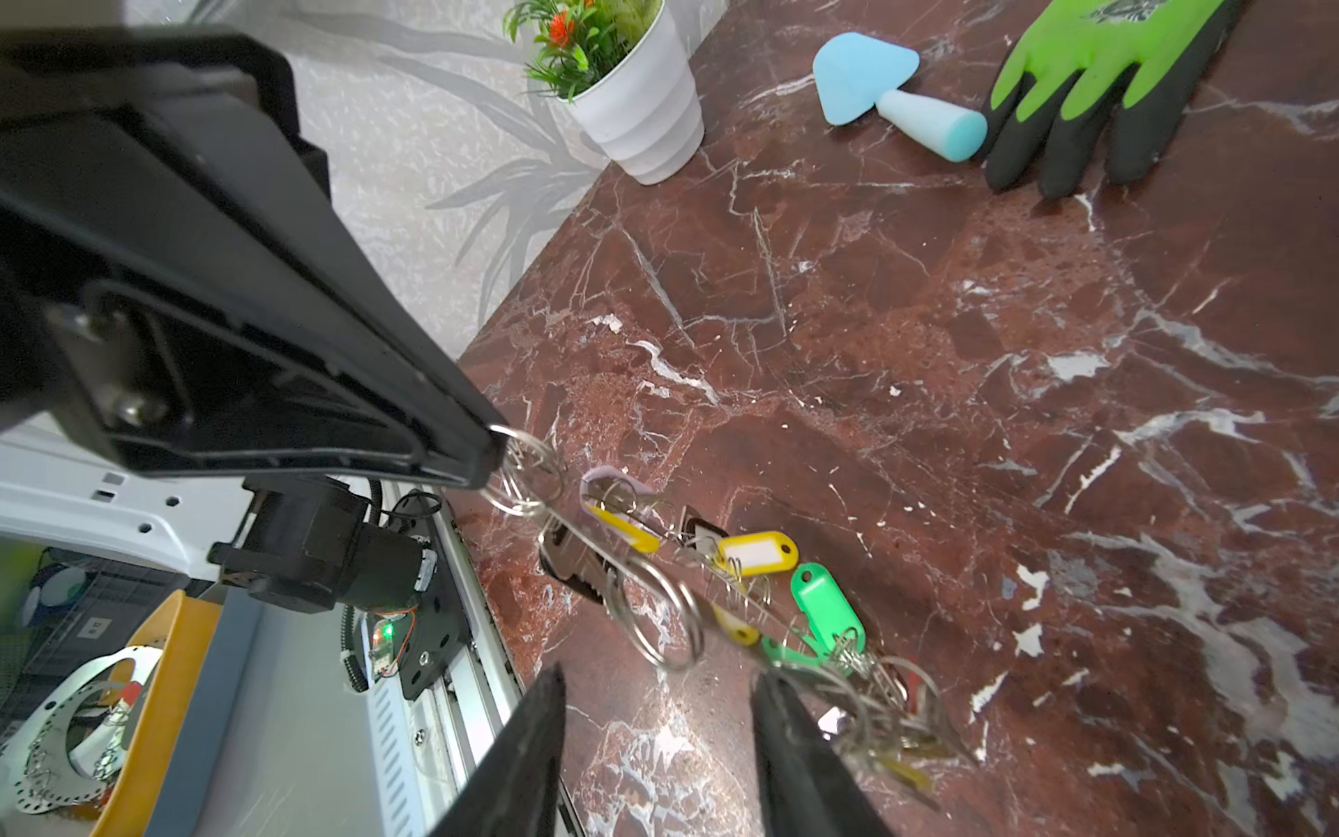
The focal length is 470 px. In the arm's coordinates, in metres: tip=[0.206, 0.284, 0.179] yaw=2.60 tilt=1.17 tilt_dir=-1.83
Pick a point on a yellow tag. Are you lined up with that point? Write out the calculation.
Yellow tag: pixel (764, 550)
Going straight down, the gripper lands at: (856, 736)
Offset right in the image ≈ -0.024 m
Offset up in the image ≈ 0.080 m
Image right, in the arm's axes = (cos(yaw), sin(yaw)) = (cos(2.60), sin(2.60)) = (-0.857, 0.516)
Image up, in the arm's axes = (-sin(yaw), cos(yaw)) = (-0.516, -0.857)
Move = offset right × image right + offset up × image up = -0.024 × (-0.857, 0.516) + 0.080 × (-0.516, -0.857) = (-0.021, -0.081) m
Target = tip + move = (0.206, 0.284) + (-0.021, -0.081) = (0.185, 0.203) m
Distance to move = √((-0.021)² + (-0.081)²) = 0.084 m
Lined up (within 0.02 m)? 0.084 ≥ 0.02, so no
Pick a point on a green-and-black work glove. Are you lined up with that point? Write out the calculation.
Green-and-black work glove: pixel (1099, 47)
Going straight down, the gripper lands at: (856, 736)
Offset right in the image ≈ 0.218 m
Offset up in the image ≈ 0.304 m
Image right, in the arm's axes = (cos(yaw), sin(yaw)) = (cos(2.60), sin(2.60)) = (-0.857, 0.516)
Image up, in the arm's axes = (-sin(yaw), cos(yaw)) = (-0.516, -0.857)
Move = offset right × image right + offset up × image up = 0.218 × (-0.857, 0.516) + 0.304 × (-0.516, -0.857) = (-0.344, -0.148) m
Target = tip + move = (0.206, 0.284) + (-0.344, -0.148) = (-0.138, 0.136) m
Distance to move = √((-0.344)² + (-0.148)²) = 0.374 m
Lined up (within 0.02 m)? 0.374 ≥ 0.02, so no
